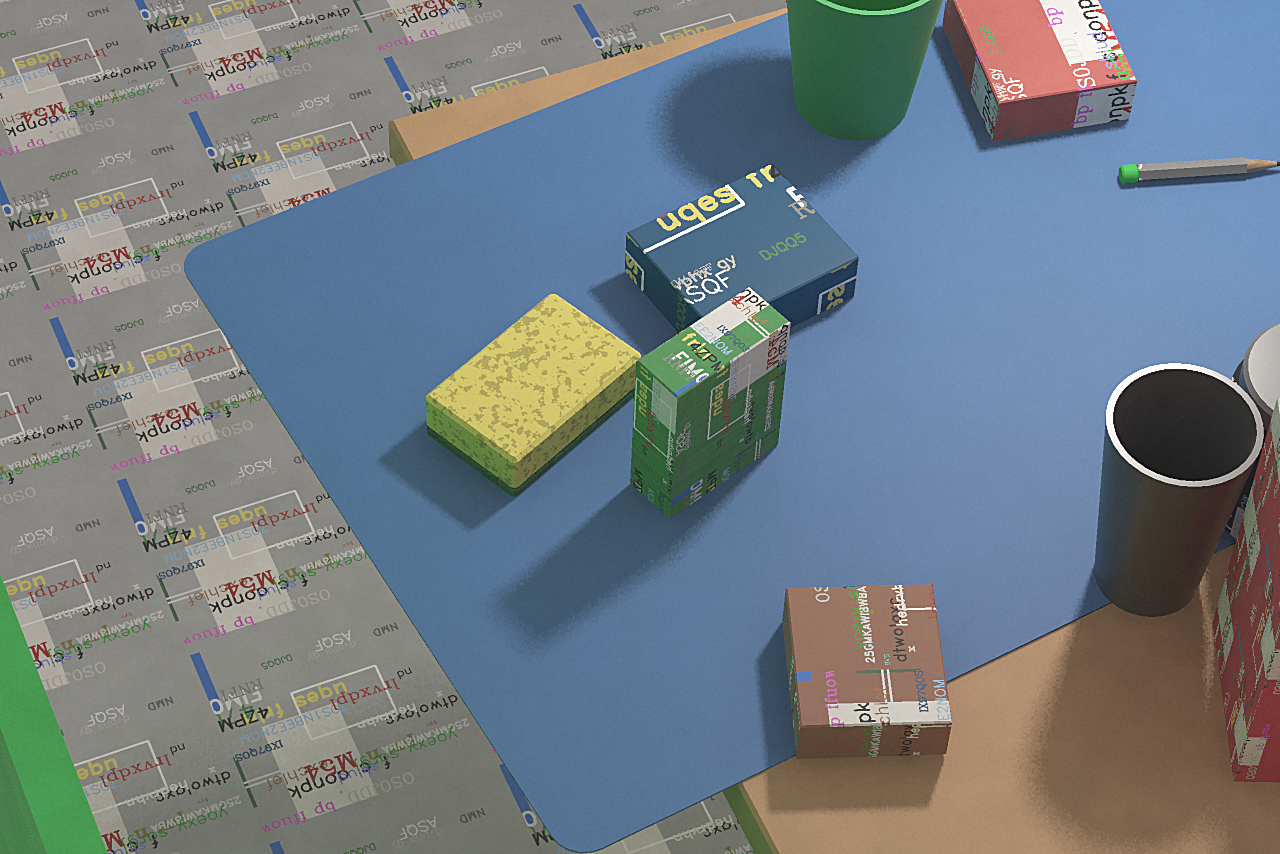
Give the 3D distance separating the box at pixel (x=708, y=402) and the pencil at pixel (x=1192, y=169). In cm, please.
Around 34 cm.
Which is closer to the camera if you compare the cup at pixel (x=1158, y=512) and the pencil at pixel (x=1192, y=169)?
The cup.
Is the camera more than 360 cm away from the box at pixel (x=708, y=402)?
No.
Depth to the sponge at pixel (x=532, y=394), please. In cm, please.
Around 159 cm.
